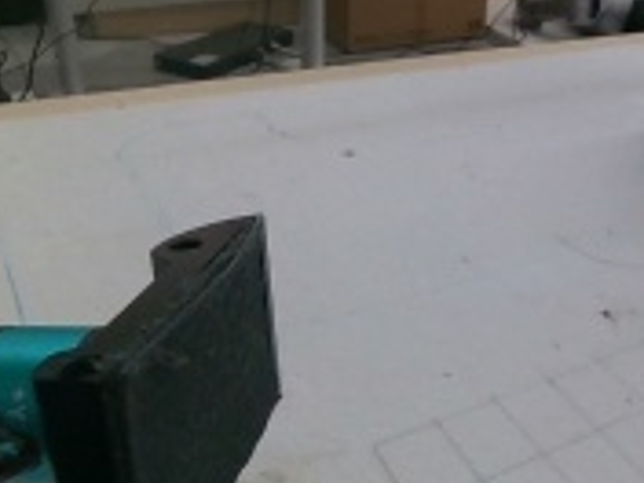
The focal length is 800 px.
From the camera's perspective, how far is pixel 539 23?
258.8 centimetres

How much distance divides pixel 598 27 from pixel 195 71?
125.8 cm

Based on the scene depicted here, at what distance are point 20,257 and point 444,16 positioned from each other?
2.380 meters

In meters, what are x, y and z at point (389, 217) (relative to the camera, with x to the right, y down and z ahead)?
(0.028, -0.010, 0.322)

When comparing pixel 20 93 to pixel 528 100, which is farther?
pixel 20 93

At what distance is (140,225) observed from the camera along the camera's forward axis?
319mm

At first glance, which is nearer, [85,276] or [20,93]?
[85,276]

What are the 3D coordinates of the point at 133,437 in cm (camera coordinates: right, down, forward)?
(-1.5, 1.6, 7.2)

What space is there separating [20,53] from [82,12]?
442 mm

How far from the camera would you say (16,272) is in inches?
11.52

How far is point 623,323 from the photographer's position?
257 millimetres

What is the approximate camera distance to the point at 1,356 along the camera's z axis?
8.4 cm

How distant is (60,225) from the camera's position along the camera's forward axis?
0.320 metres

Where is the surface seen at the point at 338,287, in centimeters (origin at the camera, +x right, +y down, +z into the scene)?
(0.7, 1.6, 28.0)

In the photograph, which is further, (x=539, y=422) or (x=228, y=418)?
(x=539, y=422)

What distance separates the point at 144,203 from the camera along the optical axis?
13.15 inches

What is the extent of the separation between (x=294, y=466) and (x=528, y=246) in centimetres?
13.6

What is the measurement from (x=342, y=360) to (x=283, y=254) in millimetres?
65

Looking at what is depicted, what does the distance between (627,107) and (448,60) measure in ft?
0.393

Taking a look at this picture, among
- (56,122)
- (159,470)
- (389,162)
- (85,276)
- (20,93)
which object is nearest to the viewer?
(159,470)

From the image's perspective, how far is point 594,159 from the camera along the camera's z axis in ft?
1.213

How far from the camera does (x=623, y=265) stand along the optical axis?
288mm

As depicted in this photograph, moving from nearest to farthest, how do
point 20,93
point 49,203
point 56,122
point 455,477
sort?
point 455,477, point 49,203, point 56,122, point 20,93
